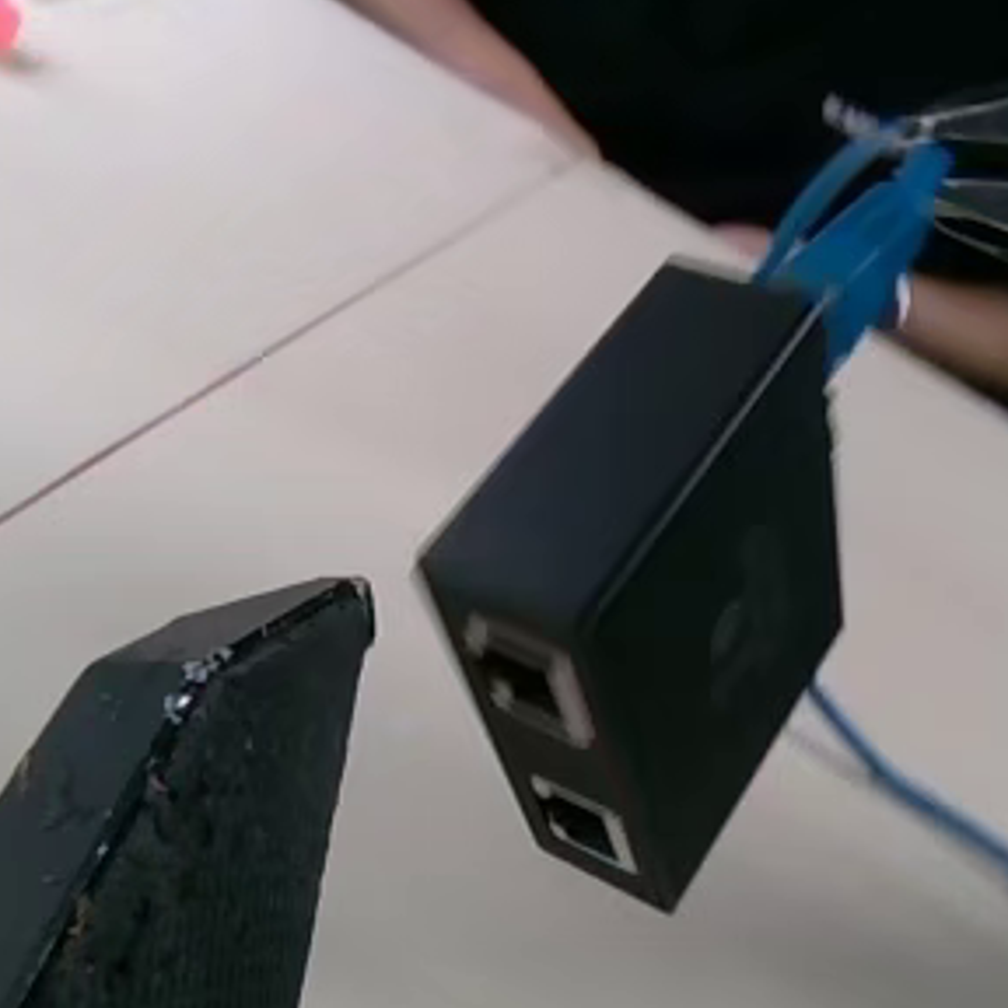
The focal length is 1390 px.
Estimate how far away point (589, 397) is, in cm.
12.8
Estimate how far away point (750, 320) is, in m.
0.132
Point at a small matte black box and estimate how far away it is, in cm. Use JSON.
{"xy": [635, 579], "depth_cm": 11.5}
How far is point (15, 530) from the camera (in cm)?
27.4
